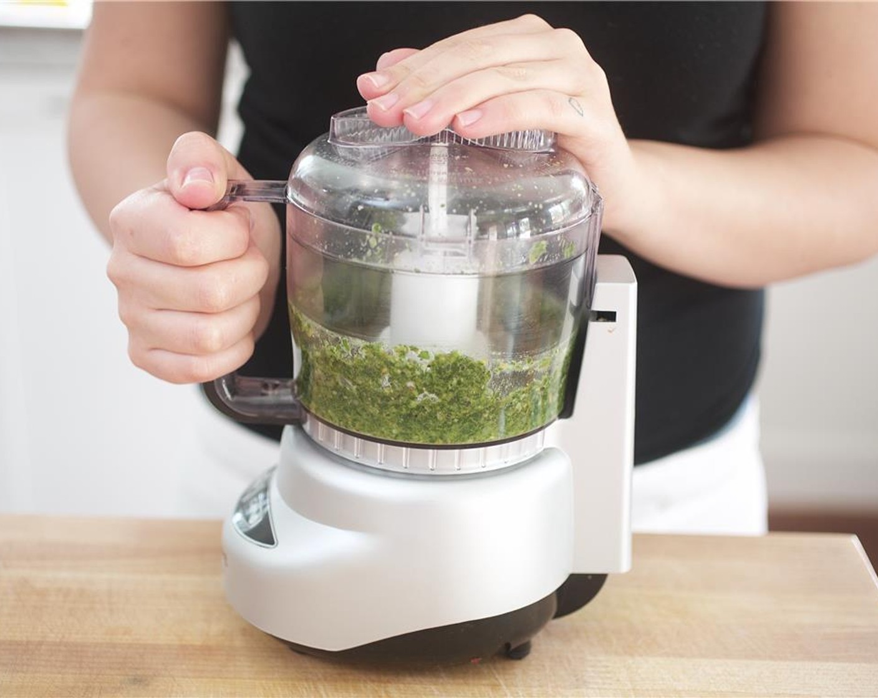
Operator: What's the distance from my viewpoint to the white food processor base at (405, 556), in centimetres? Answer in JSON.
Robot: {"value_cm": 72.0}
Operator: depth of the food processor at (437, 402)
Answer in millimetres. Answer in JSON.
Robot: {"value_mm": 711}
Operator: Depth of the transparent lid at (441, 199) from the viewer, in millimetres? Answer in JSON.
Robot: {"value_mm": 680}
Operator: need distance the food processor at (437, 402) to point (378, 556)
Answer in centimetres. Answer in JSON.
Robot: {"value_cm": 7.4}
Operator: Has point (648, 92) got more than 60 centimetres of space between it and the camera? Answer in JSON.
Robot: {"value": true}
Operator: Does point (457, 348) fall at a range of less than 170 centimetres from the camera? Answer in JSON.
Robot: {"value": true}
